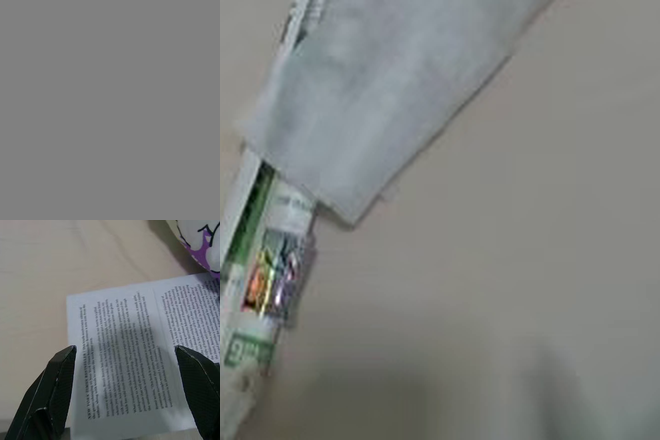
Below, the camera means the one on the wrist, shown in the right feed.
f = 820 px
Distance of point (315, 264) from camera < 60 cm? Yes
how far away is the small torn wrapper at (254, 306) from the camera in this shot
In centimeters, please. 22 cm
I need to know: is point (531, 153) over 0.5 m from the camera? No
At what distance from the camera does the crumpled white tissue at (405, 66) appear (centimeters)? 24 cm
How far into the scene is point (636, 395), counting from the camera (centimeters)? 22 cm
